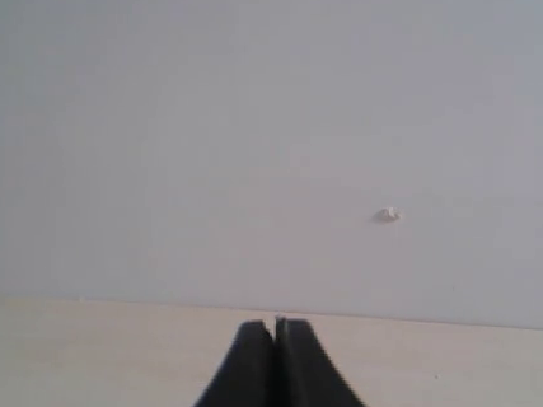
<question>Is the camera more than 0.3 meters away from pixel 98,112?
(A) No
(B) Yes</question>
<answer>B</answer>
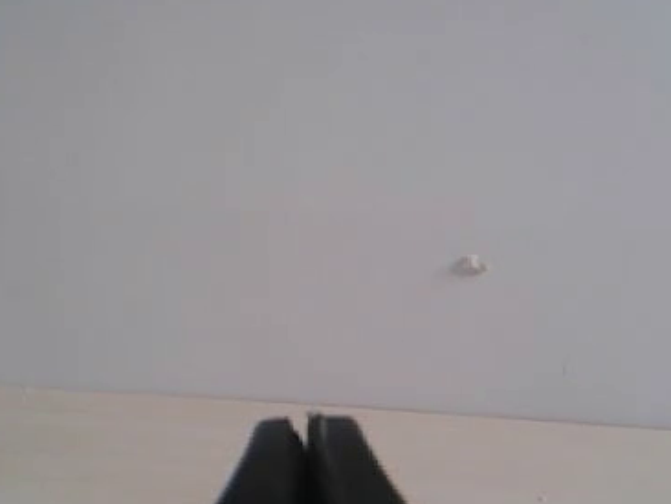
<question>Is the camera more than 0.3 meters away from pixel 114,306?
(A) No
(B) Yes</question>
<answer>B</answer>
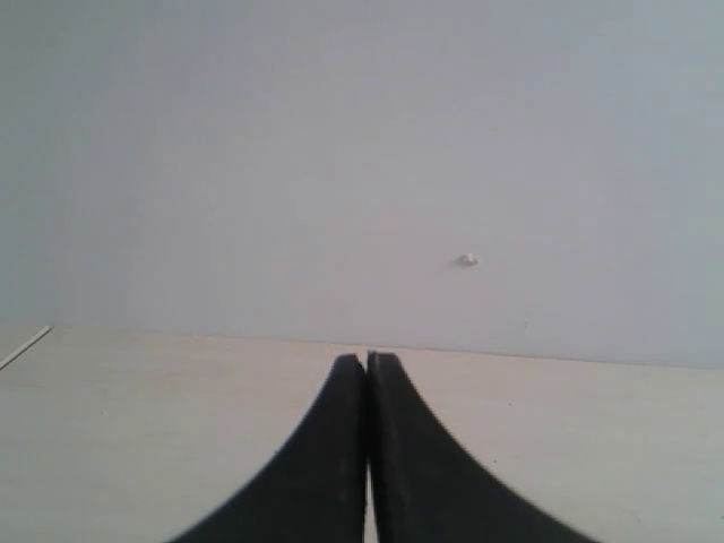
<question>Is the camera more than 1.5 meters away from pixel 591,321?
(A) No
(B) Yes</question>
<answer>A</answer>
